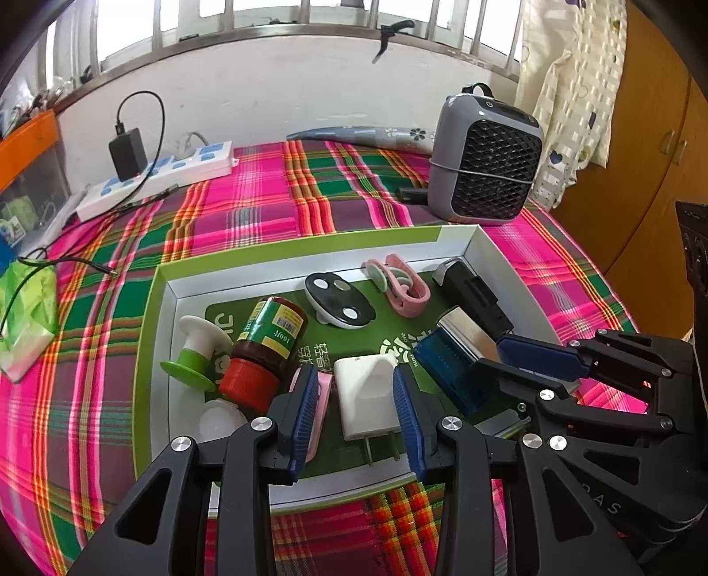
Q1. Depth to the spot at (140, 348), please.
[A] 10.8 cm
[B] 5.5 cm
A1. A

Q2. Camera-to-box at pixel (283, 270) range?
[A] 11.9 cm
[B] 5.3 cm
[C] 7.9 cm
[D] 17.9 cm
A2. D

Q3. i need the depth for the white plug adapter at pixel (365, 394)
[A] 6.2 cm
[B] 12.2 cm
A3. B

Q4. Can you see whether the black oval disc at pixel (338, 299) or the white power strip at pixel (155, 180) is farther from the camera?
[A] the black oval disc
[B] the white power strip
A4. B

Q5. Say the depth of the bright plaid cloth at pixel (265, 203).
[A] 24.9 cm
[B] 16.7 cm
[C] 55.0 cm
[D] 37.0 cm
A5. A

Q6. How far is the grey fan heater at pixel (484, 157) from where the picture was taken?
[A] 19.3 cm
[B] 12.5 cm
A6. A

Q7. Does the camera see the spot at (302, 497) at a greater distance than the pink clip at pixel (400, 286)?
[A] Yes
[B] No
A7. B

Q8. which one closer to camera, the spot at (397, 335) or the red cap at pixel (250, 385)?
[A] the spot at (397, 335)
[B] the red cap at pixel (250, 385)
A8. B

